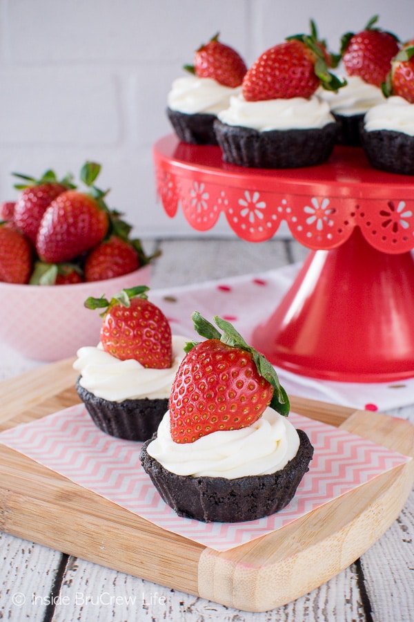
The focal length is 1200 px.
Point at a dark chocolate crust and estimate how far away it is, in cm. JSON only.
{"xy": [229, 491], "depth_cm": 48.0}
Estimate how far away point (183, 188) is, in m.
0.628
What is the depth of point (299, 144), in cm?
60.6
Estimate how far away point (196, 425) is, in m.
0.483
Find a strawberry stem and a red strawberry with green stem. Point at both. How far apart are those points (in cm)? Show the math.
Strawberry stem: at (241, 344), depth ≈ 48.3 cm
Red strawberry with green stem: at (221, 385), depth ≈ 47.7 cm
Offset in the image plane ≈ 1.8 cm
Depth offset = 48.3 − 47.7 = 0.6 cm
Total distance = √(offset in the image plane² + depth offset²) = √(1.8² + 0.6²) = 1.9 cm
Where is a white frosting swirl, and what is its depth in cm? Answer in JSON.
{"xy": [230, 448], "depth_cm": 48.0}
